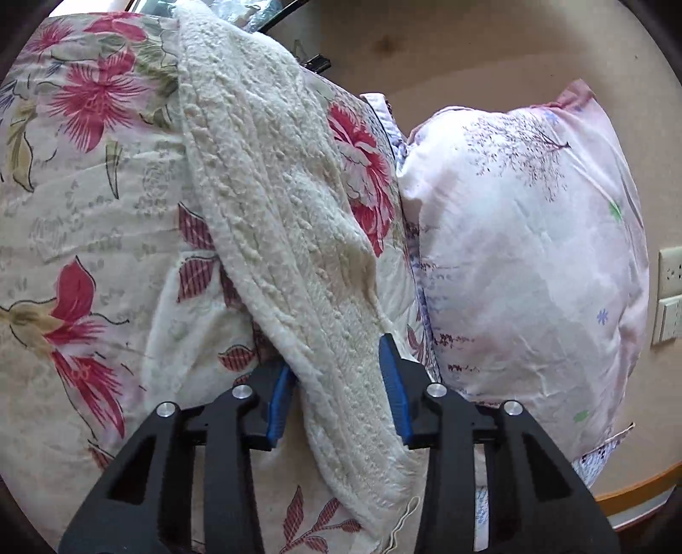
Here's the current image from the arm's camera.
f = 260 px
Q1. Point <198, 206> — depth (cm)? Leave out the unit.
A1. 8.6

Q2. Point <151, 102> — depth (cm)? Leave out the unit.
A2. 6.6

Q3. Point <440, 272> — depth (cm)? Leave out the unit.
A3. 25.4

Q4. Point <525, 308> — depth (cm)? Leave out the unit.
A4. 20.4

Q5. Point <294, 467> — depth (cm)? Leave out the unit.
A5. 10.2

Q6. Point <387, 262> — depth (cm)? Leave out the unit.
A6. 20.4

